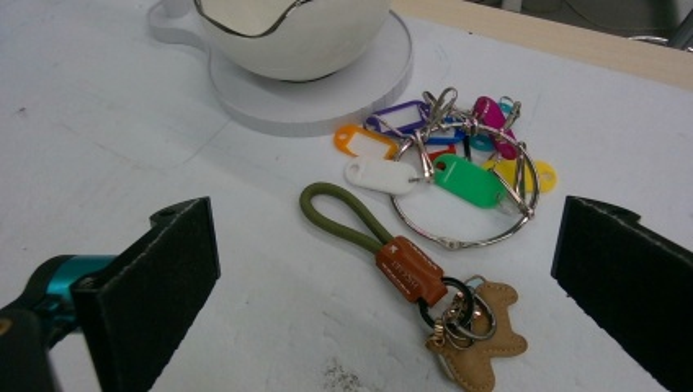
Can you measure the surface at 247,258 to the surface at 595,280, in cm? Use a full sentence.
The surface at 595,280 lies at a distance from the surface at 247,258 of about 17.3 cm.

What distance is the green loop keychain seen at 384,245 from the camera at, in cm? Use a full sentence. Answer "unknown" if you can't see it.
Relative to the camera, the green loop keychain seen at 384,245 sits at a depth of 19.7 cm.

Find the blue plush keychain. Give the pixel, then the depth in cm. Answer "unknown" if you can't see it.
unknown

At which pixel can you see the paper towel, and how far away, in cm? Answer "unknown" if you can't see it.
unknown

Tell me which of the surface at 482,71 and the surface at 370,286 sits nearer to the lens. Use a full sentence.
Of the surface at 482,71 and the surface at 370,286, nearest the camera position is the surface at 370,286.

